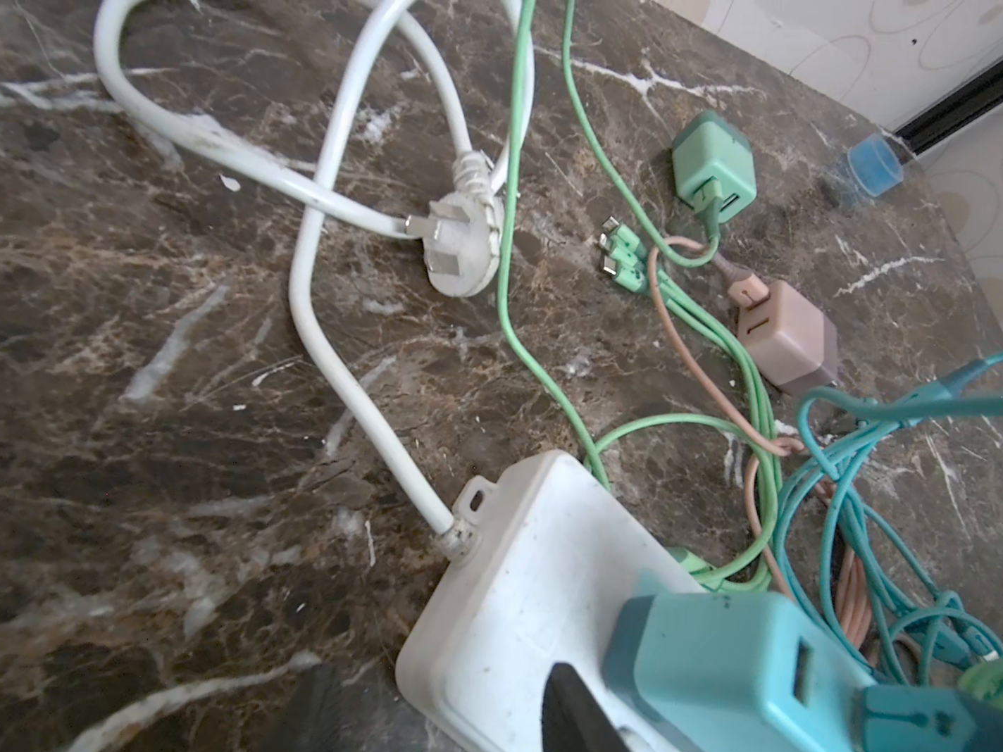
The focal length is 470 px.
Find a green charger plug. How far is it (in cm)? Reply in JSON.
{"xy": [711, 151], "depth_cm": 26.2}
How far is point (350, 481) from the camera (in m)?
0.145
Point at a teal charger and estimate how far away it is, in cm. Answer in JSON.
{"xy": [735, 676], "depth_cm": 9.3}
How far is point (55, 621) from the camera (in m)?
0.106
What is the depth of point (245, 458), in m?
0.134
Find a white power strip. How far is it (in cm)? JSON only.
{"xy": [524, 605], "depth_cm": 11.9}
